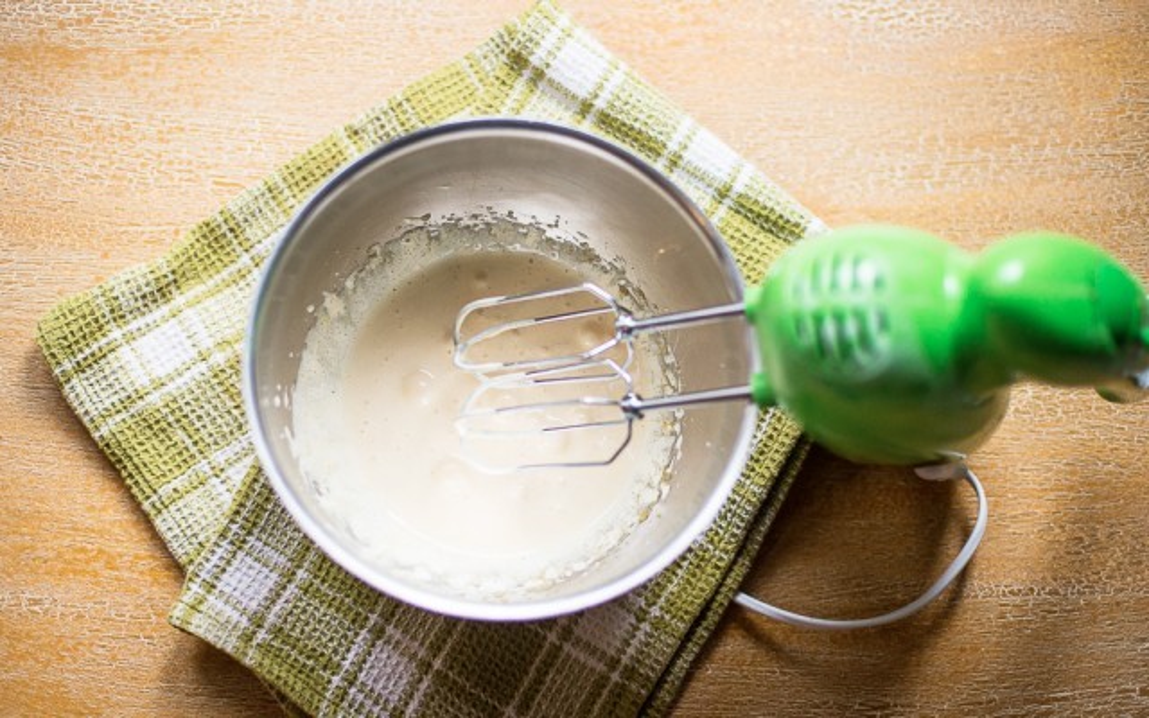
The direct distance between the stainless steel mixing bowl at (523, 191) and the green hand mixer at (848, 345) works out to 21.7 centimeters.
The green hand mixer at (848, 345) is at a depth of 51.1 centimeters.
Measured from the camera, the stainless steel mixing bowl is 67.6 centimeters away.
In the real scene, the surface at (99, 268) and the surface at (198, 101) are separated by 9.8 centimeters, point to point.
